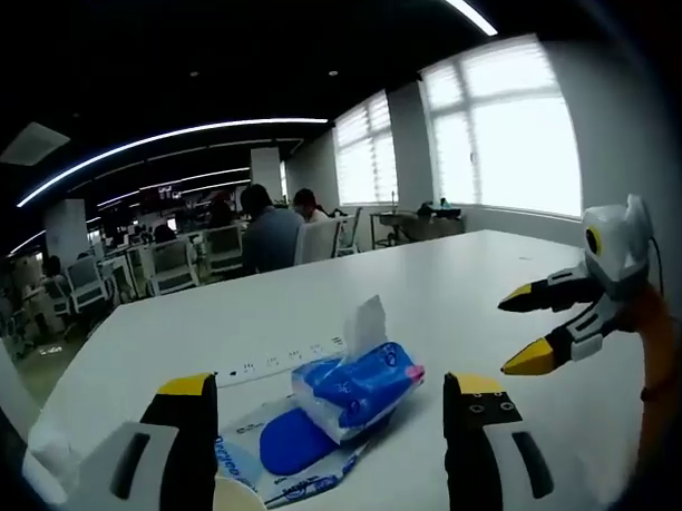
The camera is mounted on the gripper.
The image puts the surface at [341, 159] at a depth of 456 cm.
The surface at [527, 266] sits 69 cm from the camera.
From the lens, the surface at [304, 459] is about 17 cm away.
The image puts the surface at [322, 126] at a depth of 485 cm.
In this image, the depth of the surface at [448, 108] is roughly 209 cm.
Seen from the camera, the surface at [447, 233] lies at a depth of 214 cm.
The camera's distance to the surface at [380, 334] comes out to 26 cm.
